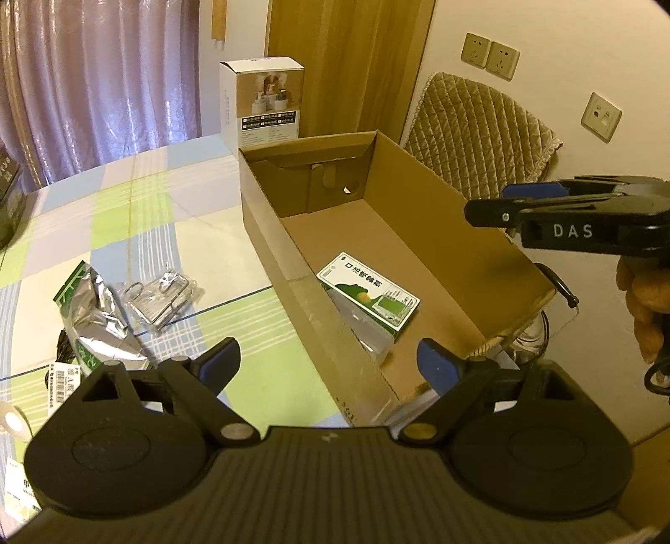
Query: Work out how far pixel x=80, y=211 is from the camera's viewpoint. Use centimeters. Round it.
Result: 42cm
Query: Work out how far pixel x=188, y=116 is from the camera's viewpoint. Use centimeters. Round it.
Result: 127cm
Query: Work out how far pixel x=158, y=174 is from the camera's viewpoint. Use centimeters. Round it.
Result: 51cm
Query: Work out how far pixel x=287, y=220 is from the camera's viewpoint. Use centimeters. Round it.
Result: 46cm
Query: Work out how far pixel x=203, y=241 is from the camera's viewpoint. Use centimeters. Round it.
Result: 42cm
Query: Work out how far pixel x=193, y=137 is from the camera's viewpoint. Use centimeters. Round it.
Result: 137cm
